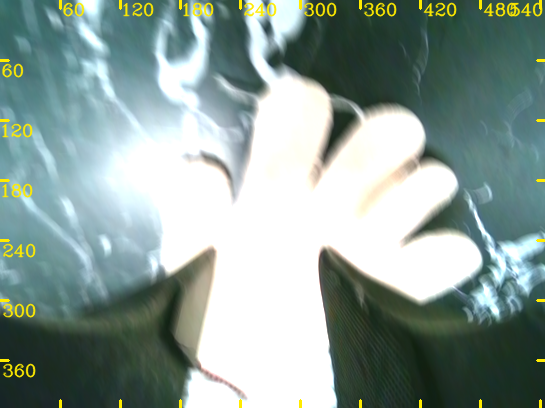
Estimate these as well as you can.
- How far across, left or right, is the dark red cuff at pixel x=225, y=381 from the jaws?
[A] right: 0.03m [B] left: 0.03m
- B
